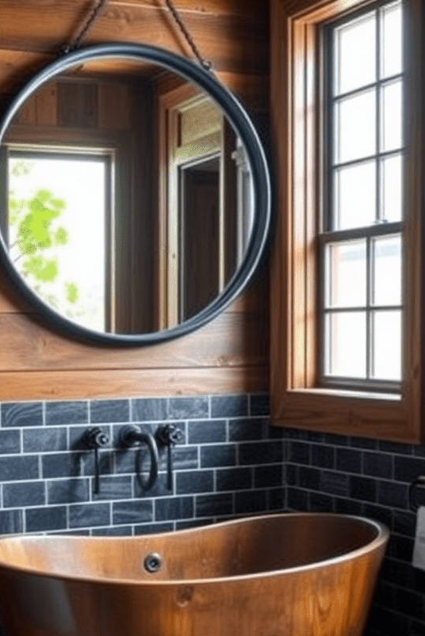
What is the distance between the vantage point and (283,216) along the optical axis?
13.9ft

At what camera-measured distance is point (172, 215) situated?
13.5 ft

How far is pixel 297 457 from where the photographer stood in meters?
4.22

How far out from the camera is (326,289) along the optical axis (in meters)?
4.19

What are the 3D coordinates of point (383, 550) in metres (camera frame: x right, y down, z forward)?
(0.51, 0.69, 3.41)

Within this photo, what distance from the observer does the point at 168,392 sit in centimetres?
408

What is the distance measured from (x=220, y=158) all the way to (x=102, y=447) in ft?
3.70

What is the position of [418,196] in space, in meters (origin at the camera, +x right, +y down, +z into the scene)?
(0.62, -0.37, 3.57)

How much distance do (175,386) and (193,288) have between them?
1.16 ft

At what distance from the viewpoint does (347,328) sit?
410cm

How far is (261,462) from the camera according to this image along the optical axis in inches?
168

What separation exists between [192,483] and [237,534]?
0.32m

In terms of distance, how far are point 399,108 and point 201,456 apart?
1.37 metres

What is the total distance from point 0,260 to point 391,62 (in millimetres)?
1437

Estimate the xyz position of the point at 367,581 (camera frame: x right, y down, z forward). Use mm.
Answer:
(450, 765, 3326)

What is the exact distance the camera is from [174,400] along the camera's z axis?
161 inches

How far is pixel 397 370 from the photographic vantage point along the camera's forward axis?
3825 millimetres

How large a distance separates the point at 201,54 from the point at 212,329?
983 mm
